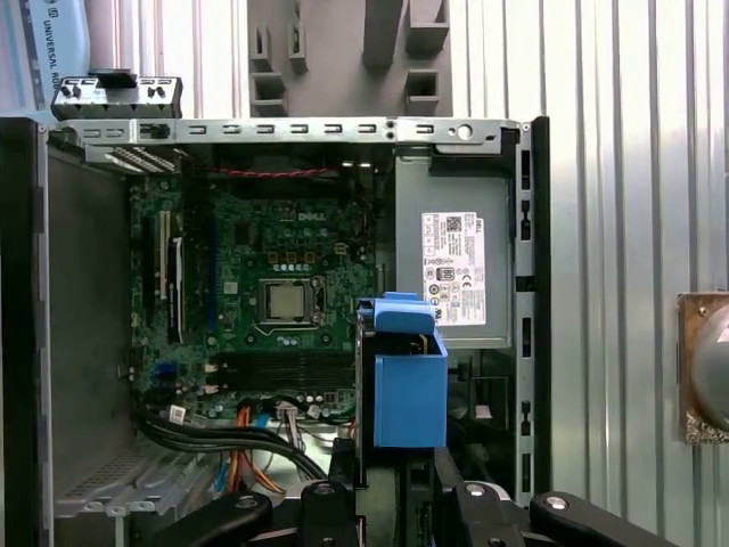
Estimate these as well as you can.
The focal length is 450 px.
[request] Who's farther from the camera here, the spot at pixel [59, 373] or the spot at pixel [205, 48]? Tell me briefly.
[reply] The spot at pixel [205, 48] is the more distant one.
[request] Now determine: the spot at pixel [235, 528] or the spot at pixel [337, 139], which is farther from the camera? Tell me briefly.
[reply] The more distant is the spot at pixel [337, 139].
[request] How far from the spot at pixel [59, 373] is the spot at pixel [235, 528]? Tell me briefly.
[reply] That's roughly 12.4 inches.
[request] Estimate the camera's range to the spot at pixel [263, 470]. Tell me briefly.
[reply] About 18.2 inches from the camera.
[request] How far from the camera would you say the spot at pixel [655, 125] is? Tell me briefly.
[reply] I'd estimate 18.5 inches.
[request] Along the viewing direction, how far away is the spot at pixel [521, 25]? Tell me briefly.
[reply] 18.4 inches or so.
